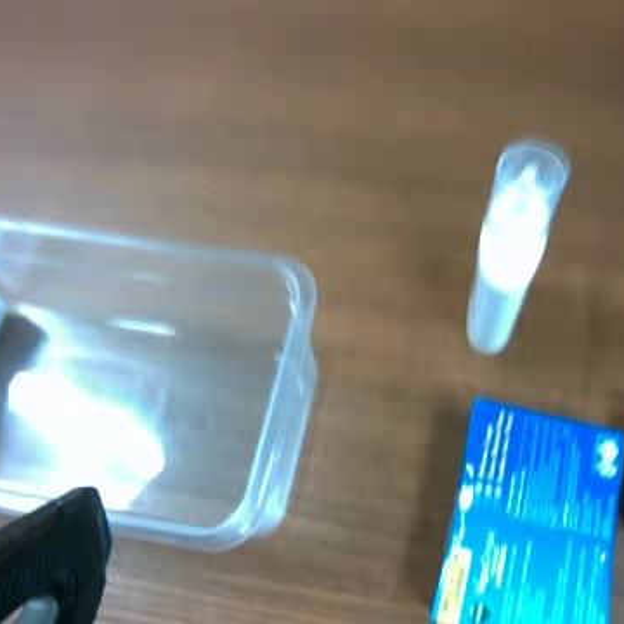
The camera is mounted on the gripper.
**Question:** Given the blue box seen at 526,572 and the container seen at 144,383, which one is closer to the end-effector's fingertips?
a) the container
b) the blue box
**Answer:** b

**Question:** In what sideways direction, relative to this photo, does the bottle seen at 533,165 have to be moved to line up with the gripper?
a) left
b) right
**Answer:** a

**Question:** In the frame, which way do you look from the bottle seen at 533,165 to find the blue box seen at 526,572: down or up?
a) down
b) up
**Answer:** a

